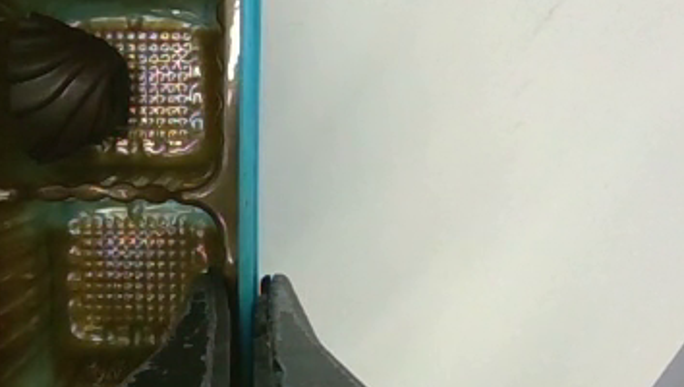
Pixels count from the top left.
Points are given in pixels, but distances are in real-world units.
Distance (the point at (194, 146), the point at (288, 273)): 4.7 in
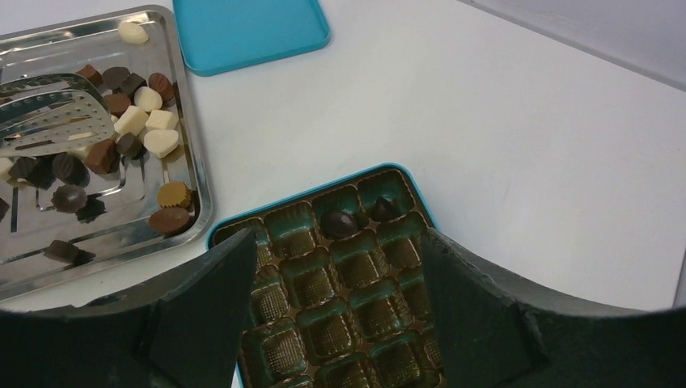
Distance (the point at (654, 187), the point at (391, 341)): 12.9 in
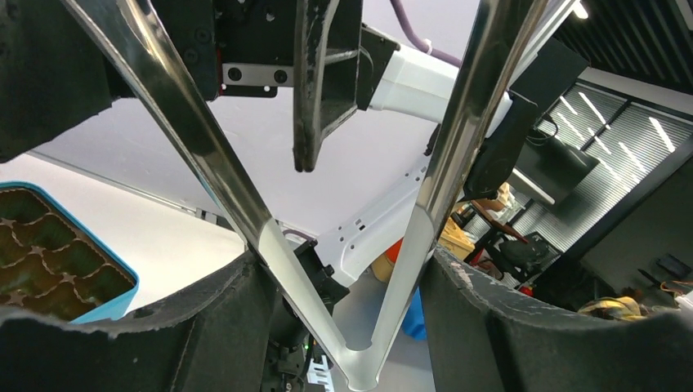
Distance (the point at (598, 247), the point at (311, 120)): 164.5 in
